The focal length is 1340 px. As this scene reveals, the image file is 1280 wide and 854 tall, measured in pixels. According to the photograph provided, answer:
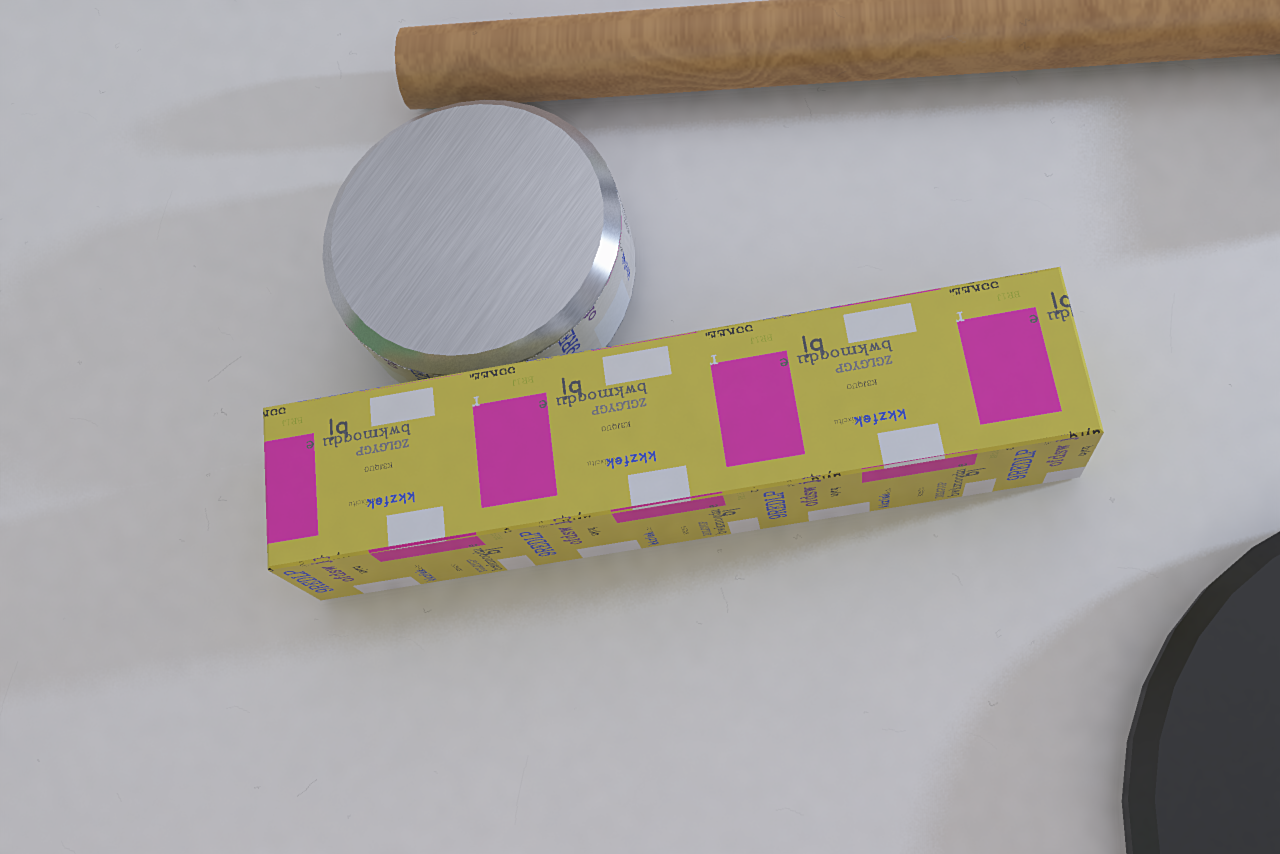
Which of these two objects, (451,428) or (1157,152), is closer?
(451,428)

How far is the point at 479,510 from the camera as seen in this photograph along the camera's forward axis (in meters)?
0.337

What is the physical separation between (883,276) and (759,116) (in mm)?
65

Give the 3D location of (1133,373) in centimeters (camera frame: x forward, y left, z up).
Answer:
(36.3, -13.3, 1.4)

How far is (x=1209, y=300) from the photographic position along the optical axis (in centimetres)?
36.7

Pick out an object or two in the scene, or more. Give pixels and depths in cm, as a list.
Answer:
- can [479,242]: 36.6 cm

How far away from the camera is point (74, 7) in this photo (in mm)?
461

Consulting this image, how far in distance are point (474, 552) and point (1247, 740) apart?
0.192 m

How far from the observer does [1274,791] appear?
0.308m

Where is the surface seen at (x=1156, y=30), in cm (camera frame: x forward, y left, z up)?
(37.3, -14.3, 11.0)

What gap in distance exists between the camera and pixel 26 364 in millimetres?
416

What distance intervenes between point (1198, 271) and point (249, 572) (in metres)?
0.278

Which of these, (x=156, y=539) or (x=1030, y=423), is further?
(x=156, y=539)

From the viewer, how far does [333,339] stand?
15.87 inches

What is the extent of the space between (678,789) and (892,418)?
0.359 ft

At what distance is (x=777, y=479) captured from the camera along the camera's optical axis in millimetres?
329

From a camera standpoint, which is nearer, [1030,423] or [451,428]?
[1030,423]

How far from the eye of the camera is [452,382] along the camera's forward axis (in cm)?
35.0
